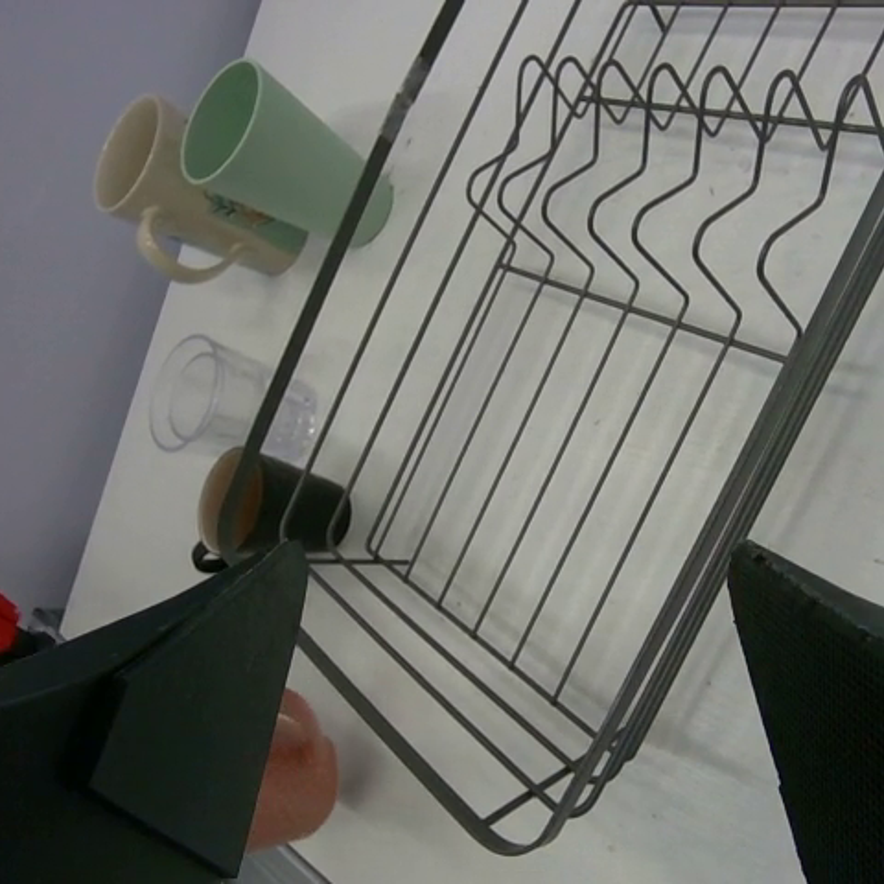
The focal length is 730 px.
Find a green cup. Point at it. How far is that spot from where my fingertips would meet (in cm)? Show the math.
Where the fingertips would meet: pixel (512, 540), depth ≈ 14.9 cm
Green cup: pixel (256, 148), depth ≈ 44.5 cm
Forward = object depth - fingertip depth = 44.5 - 14.9 = 29.6 cm
Right of the fingertips ≈ -16.1 cm
Down from the fingertips ≈ -20.7 cm
Total distance = √(forward² + right² + down²) = √(29.6² + (-16.1)² + (-20.7)²) = 39.5 cm
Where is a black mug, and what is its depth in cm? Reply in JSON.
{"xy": [269, 488], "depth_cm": 43.8}
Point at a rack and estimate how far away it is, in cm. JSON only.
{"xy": [617, 308], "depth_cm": 40.4}
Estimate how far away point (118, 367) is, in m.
0.739
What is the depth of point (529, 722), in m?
0.379
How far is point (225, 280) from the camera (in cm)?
66.5
